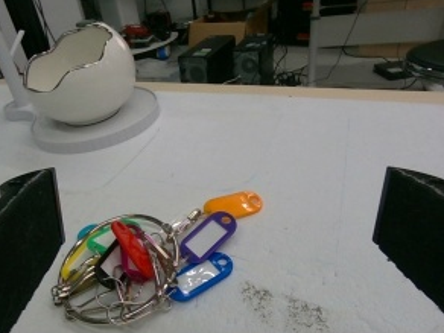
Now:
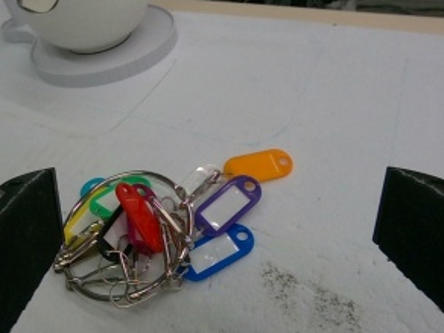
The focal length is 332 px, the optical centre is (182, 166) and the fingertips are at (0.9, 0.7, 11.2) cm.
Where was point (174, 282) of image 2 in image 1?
[164, 302]
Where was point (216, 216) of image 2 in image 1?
[199, 246]
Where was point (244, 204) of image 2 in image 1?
[222, 235]
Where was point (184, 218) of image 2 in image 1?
[171, 248]
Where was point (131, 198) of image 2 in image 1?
[125, 233]
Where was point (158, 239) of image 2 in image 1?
[149, 267]
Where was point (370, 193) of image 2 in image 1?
[328, 221]
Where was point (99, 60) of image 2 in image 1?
[92, 130]
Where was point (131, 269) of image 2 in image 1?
[125, 295]
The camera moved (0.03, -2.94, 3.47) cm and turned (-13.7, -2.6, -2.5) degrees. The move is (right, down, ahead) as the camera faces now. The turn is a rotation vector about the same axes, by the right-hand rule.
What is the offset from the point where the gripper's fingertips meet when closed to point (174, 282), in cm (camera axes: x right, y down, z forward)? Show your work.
In image 1: (164, 302)
Lens distortion: small
Corrected for the turn = (164, 302) rotated by (13.7, 2.6, 2.5) degrees = (176, 215)
Disparity in y = 215 − 282 = -67 px
Pixels from centre = 215 − 166 = 49 px
Depth = (focal length × move down − pixels from centre × move ahead) ÷ disparity = (332 × (-2.94) − 49 × 3.47) ÷ (-67) = (-976.08 − 170.03) ÷ (-67) = -1146.11 ÷ (-67) = 17.1 cm
Right of the camera = (x − centre x) × depth ÷ focal length = (174 − 182) × 17.1 ÷ 332 = -0.4 cm
Down from the camera = (y − centre y) × depth ÷ focal length = (282 − 166) × 17.1 ÷ 332 = 6.0 cm
From the fingertips = (right, down, depth) − fingertips = (-0.4, 6.0, 17.1) − (0.9, 0.7, 11.2) = (-1.3, 5.3, 5.9) cm
Between the fingers? no
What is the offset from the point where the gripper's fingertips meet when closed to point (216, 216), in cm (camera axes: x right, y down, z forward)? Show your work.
In image 1: (199, 246)
Lens distortion: small
Corrected for the turn = (199, 246) rotated by (13.7, 2.6, 2.5) degrees = (212, 166)
Disparity in y = 166 − 216 = -50 px
Pixels from centre = 166 − 166 = 0 px
Depth = (focal length × move down − pixels from centre × move ahead) ÷ disparity = (332 × (-2.94) − 0 × 3.47) ÷ (-50) = (-976.08 − 0) ÷ (-50) = -976.08 ÷ (-50) = 19.5 cm
Right of the camera = (x − centre x) × depth ÷ focal length = (216 − 182) × 19.5 ÷ 332 = 2.0 cm
Down from the camera = (y − centre y) × depth ÷ focal length = (216 − 166) × 19.5 ÷ 332 = 2.9 cm
From the fingertips = (right, down, depth) − fingertips = (2.0, 2.9, 19.5) − (0.9, 0.7, 11.2) = (1.1, 2.2, 8.3) cm
Between the fingers? no
